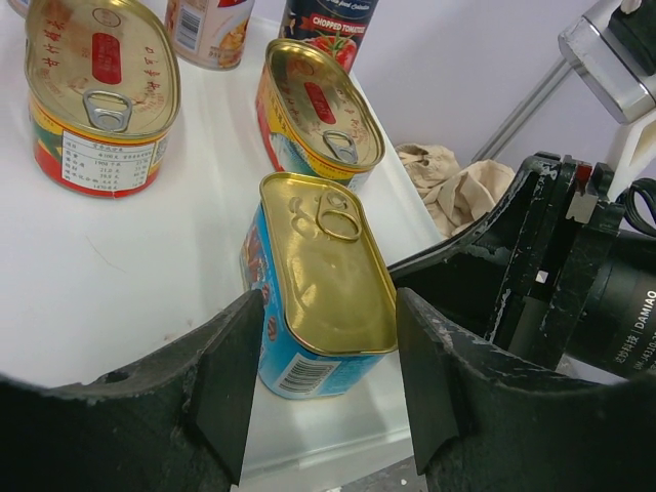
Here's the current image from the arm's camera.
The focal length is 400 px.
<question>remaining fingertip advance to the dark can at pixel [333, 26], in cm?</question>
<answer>26.1 centimeters</answer>
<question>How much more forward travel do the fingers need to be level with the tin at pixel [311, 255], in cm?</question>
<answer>2.3 centimeters</answer>
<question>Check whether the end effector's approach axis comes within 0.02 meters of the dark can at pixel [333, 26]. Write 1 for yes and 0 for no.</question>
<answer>1</answer>
